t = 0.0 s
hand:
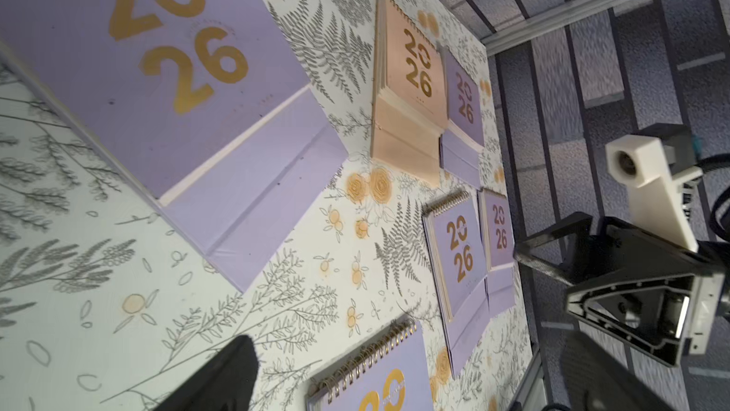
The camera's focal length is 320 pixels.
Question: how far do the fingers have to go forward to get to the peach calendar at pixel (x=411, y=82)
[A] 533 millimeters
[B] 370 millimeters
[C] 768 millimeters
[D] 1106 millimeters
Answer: [B]

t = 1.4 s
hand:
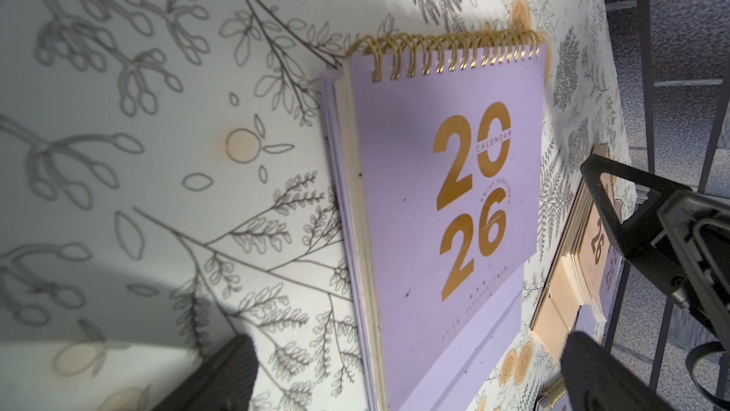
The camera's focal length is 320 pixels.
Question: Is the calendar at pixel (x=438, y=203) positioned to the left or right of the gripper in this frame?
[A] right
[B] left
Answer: [A]

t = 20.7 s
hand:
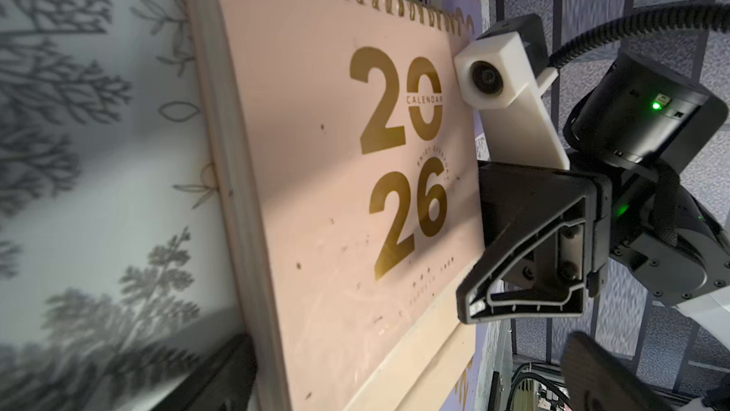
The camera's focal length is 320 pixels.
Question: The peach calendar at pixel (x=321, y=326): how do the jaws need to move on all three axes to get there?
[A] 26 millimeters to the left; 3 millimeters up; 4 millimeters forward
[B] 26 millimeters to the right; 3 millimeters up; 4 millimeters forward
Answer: [A]

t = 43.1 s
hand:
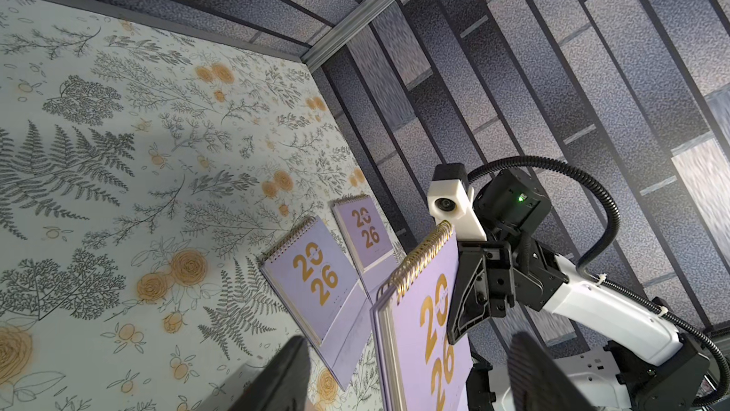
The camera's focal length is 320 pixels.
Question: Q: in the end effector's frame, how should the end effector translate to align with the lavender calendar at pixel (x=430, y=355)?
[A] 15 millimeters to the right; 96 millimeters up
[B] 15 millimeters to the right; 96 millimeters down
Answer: [B]

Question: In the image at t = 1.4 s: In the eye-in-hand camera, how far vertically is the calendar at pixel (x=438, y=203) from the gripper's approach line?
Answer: 12 millimeters up

